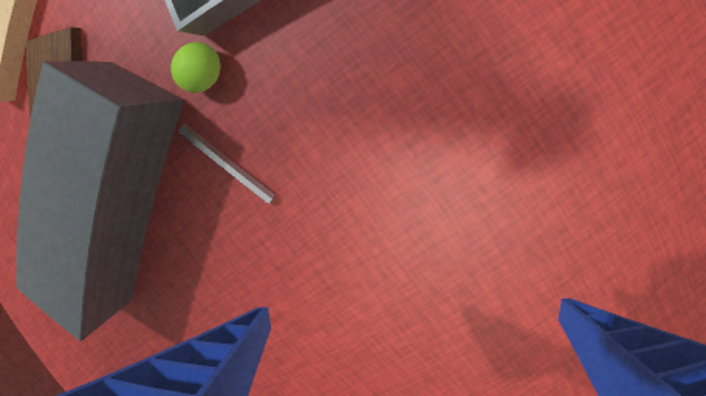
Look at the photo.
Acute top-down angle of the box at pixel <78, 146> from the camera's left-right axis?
66 deg
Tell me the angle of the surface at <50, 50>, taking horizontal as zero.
0 deg
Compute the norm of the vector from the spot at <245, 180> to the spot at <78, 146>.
0.101 metres
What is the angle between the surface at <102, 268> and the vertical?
0 deg
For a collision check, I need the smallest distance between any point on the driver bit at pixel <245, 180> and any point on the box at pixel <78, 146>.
0.006 metres
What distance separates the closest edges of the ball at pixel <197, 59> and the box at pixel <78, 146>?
0.011 metres
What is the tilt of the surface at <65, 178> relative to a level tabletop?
0 deg
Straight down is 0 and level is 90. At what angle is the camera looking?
18 deg
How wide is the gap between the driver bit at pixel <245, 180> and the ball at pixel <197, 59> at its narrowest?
0.024 metres
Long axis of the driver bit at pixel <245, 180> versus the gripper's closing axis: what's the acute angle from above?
37 deg
